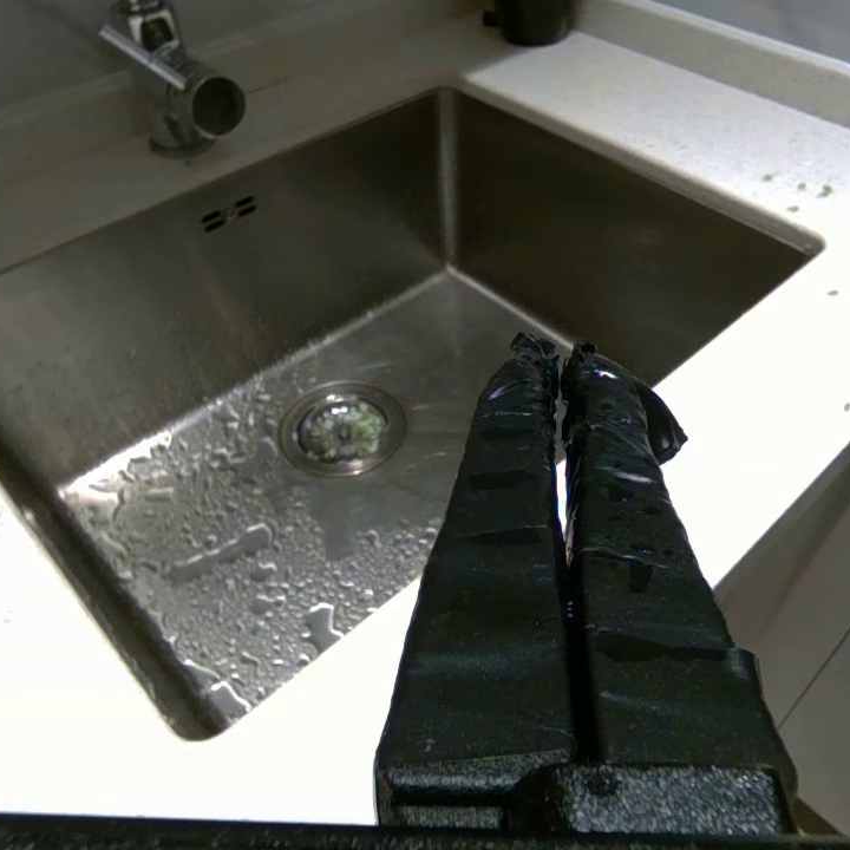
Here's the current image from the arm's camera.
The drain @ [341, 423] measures 12 centimeters across.
